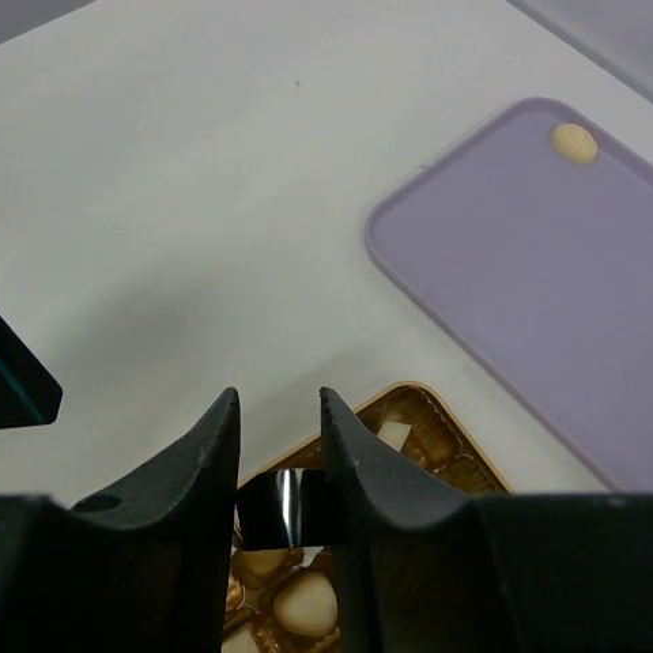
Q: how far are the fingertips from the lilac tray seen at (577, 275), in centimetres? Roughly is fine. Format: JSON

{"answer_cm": 31}

